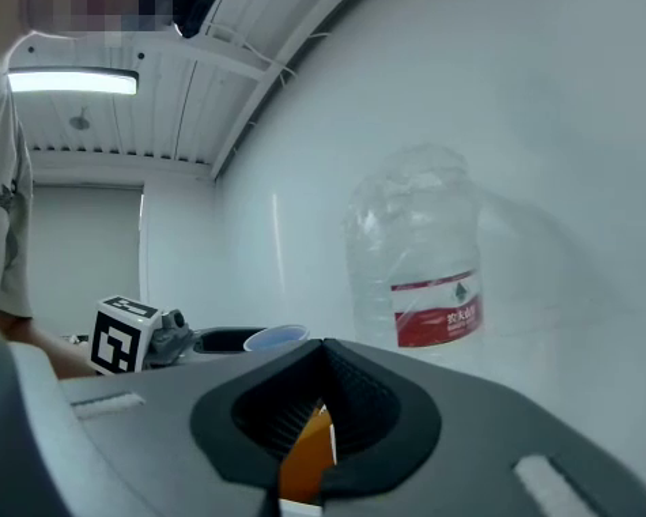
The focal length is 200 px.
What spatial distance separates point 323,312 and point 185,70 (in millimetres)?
2018

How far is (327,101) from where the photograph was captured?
3.128 ft

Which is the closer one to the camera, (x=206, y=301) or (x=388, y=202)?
(x=388, y=202)

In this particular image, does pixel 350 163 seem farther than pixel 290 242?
No

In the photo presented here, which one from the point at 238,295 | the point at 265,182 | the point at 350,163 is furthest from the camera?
the point at 238,295

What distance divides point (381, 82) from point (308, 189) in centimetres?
65.2

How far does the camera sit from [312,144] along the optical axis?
3.475 ft

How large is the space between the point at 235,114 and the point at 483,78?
2.063 metres

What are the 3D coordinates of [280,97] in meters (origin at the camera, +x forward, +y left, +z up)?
(1.325, 0.338, 1.252)

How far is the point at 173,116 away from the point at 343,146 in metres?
1.869

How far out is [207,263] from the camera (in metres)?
2.384

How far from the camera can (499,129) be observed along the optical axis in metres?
0.410

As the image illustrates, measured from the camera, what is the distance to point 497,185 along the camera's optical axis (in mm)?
448

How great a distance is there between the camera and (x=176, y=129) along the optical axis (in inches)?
65.88

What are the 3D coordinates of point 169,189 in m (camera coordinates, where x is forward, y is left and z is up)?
(2.172, 1.945, 0.831)

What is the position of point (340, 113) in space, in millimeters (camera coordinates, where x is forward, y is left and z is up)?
(883, -86, 719)

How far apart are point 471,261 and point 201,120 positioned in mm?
2435

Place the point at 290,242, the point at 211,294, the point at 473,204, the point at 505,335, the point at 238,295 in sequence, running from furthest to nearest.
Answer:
the point at 211,294 → the point at 238,295 → the point at 290,242 → the point at 505,335 → the point at 473,204

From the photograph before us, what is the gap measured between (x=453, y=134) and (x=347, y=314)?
81.9 centimetres

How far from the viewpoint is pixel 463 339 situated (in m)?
0.274

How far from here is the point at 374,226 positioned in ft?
1.066

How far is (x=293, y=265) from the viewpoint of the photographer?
1.249 metres

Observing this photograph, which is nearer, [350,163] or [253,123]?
[350,163]
